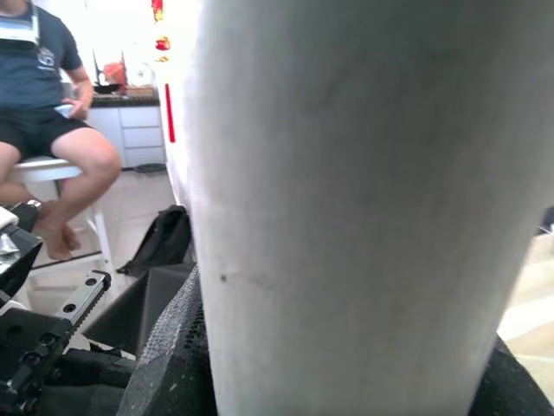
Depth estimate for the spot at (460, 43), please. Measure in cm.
4.1

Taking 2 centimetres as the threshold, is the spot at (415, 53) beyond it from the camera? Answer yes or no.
Yes

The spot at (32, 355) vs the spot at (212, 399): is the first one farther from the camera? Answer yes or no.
Yes

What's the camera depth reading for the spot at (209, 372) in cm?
6.3

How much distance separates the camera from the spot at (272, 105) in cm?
4.6

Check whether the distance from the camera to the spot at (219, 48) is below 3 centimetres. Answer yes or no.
No

